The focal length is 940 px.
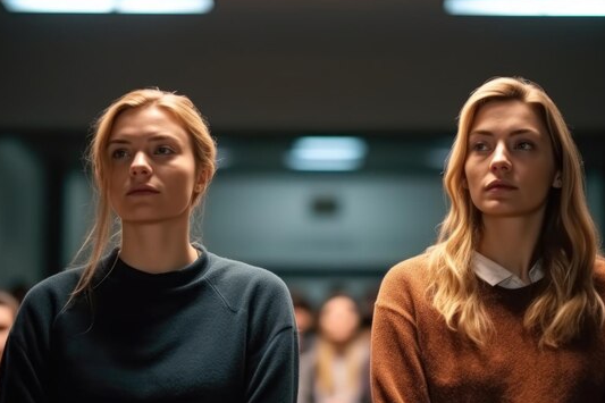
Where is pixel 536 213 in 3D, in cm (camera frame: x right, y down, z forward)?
(50, 3, 200)

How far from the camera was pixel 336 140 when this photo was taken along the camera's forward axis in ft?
21.4

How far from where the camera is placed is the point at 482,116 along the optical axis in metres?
1.96

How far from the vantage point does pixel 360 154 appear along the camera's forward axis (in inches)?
277

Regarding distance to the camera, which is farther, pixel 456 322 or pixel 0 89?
pixel 0 89

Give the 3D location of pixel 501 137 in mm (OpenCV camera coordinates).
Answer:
(409, -131, 1935)

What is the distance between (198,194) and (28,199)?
197 inches

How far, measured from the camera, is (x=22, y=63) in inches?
245

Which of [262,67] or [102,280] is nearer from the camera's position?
[102,280]

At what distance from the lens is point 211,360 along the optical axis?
73.6 inches

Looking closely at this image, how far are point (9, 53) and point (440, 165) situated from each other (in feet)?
10.5

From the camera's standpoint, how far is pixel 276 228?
7979 mm

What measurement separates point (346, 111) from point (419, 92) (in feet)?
1.64

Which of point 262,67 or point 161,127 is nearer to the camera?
point 161,127

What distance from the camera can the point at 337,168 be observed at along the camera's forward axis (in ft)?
24.1

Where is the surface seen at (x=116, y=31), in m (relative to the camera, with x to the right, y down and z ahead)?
(-1.20, -1.10, 6.08)

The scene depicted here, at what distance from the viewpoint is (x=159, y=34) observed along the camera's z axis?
6090mm

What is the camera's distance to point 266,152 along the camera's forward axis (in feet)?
22.5

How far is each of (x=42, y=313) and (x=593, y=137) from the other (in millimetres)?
5106

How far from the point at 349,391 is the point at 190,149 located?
2538 mm

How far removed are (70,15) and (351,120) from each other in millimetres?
1926
